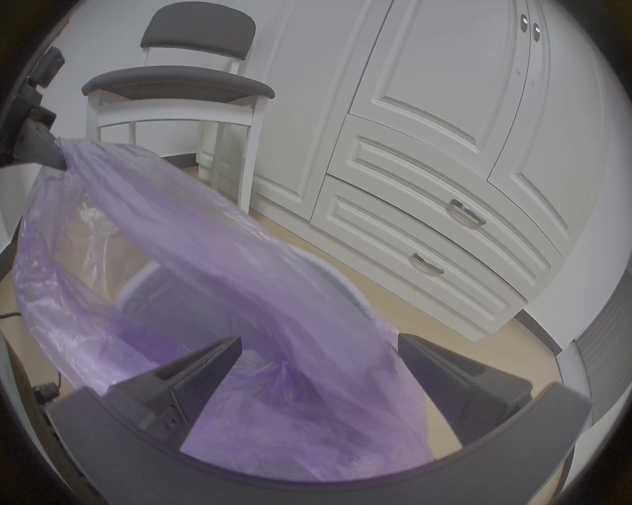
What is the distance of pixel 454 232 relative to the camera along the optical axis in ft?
1.240

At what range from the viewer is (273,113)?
47.4 centimetres

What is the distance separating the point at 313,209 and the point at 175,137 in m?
0.986

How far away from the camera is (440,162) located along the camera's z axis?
0.329m

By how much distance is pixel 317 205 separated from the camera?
1.818ft

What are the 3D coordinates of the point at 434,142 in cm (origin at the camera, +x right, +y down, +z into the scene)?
(28.7, -26.7, 31.6)

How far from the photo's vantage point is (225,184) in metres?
0.737

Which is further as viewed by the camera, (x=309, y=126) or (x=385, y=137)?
(x=309, y=126)

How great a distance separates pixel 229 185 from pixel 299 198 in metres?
0.410

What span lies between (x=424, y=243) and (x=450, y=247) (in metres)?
0.074

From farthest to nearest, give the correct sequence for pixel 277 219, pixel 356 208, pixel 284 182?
pixel 277 219 → pixel 284 182 → pixel 356 208

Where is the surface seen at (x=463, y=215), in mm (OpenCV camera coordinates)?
(377, -95, 349)

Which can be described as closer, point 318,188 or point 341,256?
point 318,188

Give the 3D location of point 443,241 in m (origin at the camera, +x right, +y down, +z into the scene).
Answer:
(0.351, -0.031, 0.404)

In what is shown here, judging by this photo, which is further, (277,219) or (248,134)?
(277,219)

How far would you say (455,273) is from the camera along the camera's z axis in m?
0.421

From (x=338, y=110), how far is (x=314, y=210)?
1.040ft

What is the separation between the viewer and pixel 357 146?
0.410 m

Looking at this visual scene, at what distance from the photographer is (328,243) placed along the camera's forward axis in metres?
0.612

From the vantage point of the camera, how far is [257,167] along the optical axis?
60.4 cm

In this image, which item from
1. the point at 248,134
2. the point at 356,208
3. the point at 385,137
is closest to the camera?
the point at 248,134

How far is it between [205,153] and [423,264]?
1077 millimetres

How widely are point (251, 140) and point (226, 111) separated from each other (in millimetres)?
84
